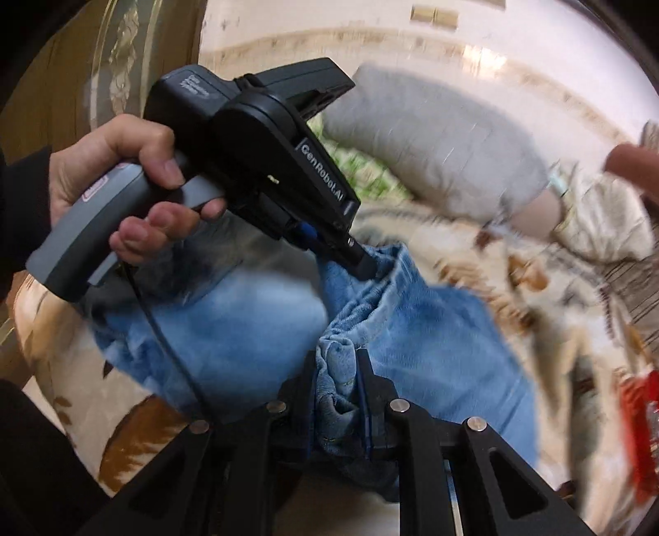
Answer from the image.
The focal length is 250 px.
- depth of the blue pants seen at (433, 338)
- 5.8 inches.
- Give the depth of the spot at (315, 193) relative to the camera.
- 3.9 inches.
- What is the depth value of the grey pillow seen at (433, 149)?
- 16.9 inches.
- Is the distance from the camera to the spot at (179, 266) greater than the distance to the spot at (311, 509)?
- Yes.
